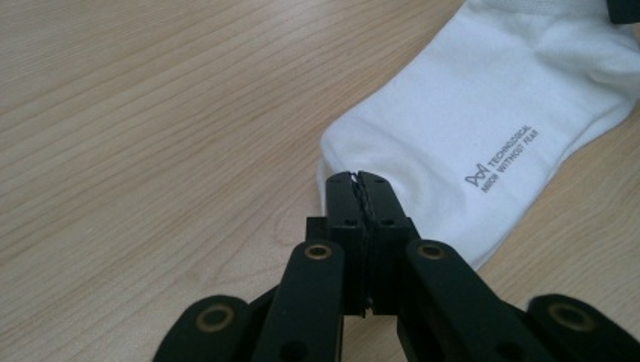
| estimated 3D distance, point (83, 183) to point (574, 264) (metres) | 0.212 |
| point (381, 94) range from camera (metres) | 0.162 |
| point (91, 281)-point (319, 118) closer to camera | point (91, 281) |
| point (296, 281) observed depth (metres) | 0.064 |
